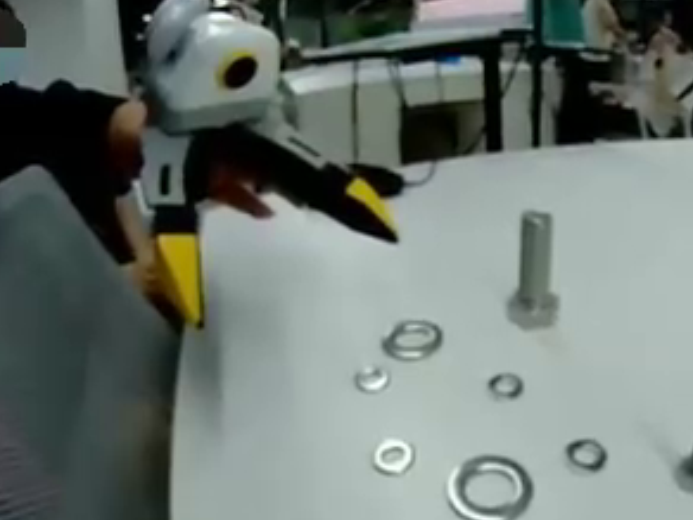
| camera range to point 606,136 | 2.13 m |
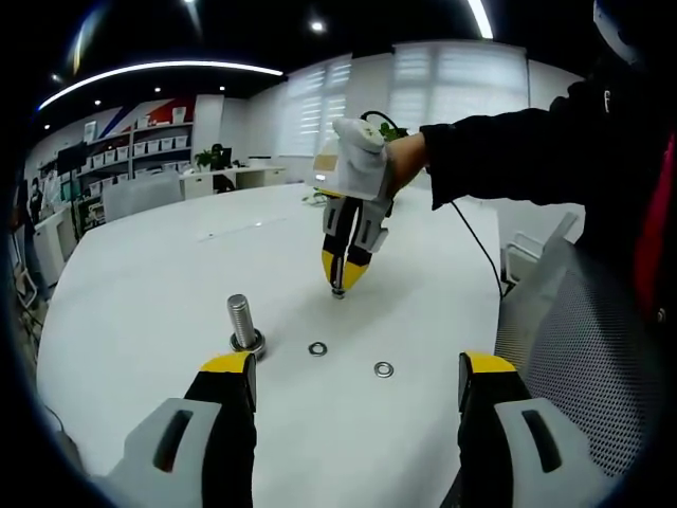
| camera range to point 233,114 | 3.80 m |
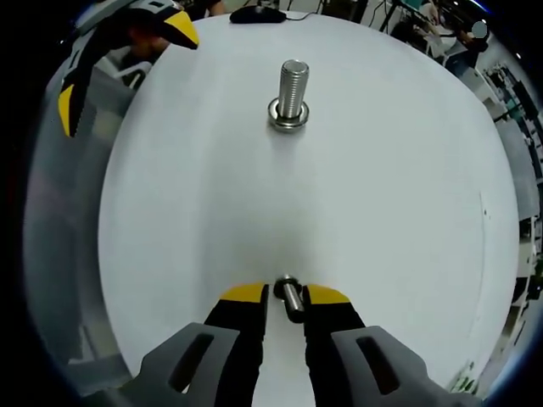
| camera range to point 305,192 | 0.14 m |
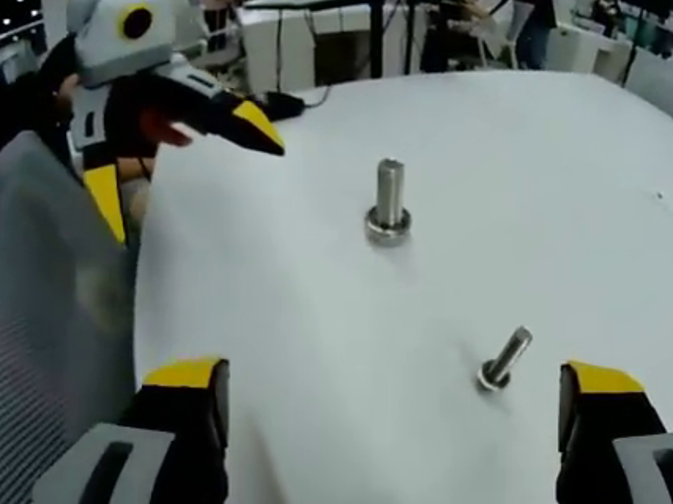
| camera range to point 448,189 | 0.31 m |
